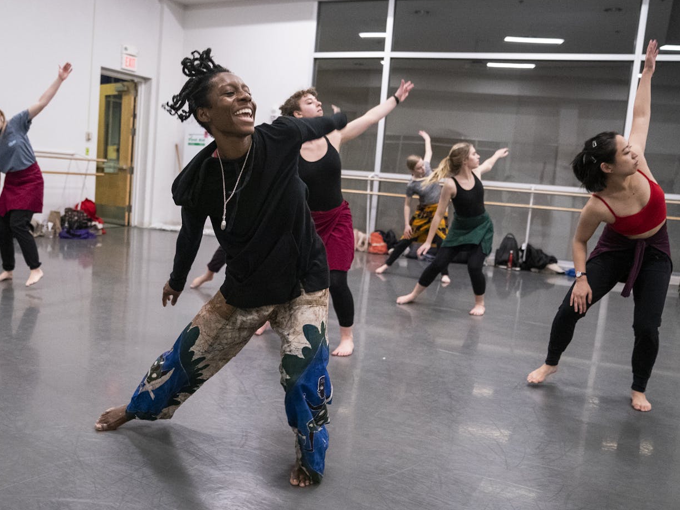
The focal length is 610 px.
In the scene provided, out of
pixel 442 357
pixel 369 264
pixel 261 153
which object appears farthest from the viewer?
pixel 369 264

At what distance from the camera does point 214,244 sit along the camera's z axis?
7974 mm

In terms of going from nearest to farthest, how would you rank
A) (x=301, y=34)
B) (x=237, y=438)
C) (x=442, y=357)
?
1. (x=237, y=438)
2. (x=442, y=357)
3. (x=301, y=34)

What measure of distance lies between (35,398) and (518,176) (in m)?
7.56

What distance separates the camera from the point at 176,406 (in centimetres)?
210

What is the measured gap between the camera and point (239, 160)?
5.78 ft

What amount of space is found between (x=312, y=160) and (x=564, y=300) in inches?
57.7

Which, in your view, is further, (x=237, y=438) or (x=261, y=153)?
(x=237, y=438)

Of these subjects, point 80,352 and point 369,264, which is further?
point 369,264

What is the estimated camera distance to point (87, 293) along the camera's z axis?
14.6ft

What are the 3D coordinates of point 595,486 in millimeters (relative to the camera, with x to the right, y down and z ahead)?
(874, 794, 2116)

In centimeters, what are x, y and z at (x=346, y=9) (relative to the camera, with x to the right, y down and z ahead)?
(9, -373, 927)

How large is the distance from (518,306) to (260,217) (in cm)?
407

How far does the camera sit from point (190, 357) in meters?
1.96

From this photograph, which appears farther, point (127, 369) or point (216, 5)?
point (216, 5)

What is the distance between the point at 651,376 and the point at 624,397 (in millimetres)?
542

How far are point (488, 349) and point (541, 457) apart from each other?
1.54 meters

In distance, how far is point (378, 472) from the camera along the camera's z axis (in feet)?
6.82

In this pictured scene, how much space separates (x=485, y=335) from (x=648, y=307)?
140 centimetres

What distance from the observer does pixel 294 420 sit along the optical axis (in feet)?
6.17

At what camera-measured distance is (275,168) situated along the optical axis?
1.79m

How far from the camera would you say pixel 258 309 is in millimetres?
1903

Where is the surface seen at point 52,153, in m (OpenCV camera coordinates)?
(-3.93, -1.38, 8.21)
